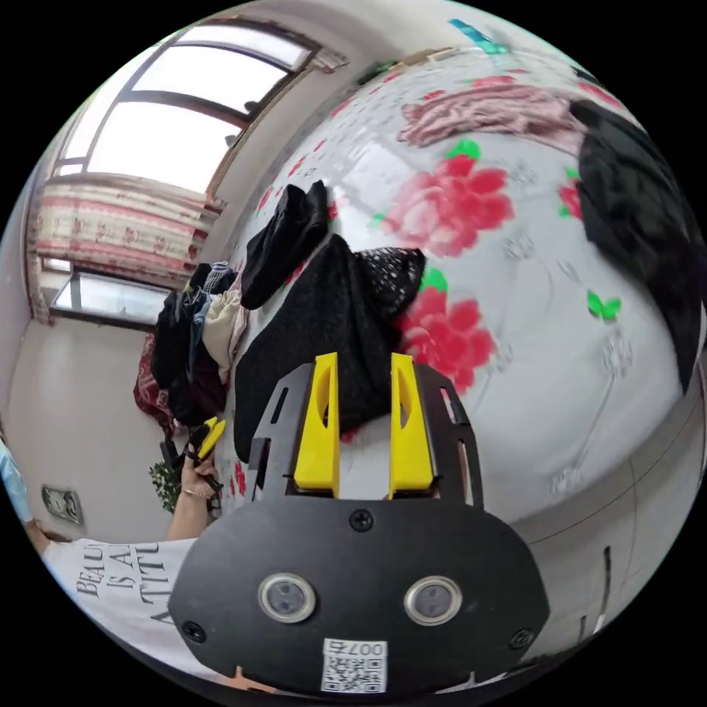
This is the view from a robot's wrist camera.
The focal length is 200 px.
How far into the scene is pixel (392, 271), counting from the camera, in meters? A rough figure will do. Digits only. 0.26
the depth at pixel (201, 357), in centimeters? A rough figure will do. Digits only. 73
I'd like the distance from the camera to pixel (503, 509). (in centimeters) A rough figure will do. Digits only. 14
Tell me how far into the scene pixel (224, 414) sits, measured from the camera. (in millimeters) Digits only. 866
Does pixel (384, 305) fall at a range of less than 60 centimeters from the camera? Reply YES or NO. YES
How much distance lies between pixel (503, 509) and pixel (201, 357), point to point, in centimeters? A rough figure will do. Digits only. 101
